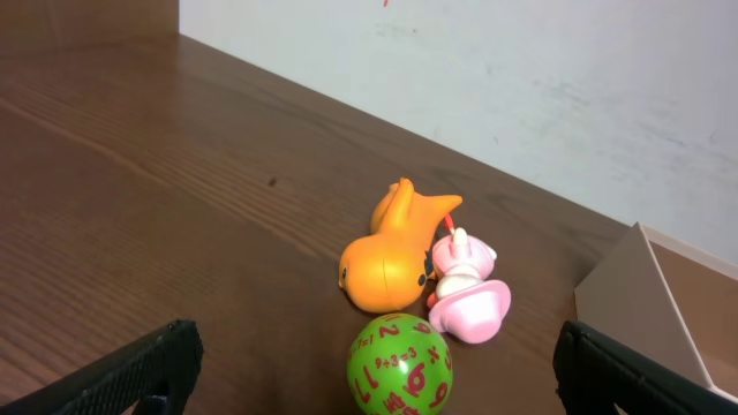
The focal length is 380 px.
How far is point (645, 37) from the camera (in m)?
0.465
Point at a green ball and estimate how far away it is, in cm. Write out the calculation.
Position in the image: (400, 374)
Endpoints: (347, 364), (450, 364)
Span in pixels = 450 - 347 = 103 px
Physical span ≈ 6.2 cm
Distance = focal length × physical span / span in pixels = 380 × 6.2 / 103 = 22.9 cm
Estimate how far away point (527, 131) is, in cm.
56.6
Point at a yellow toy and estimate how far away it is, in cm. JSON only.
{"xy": [383, 276], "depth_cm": 27.4}
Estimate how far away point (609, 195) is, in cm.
57.4
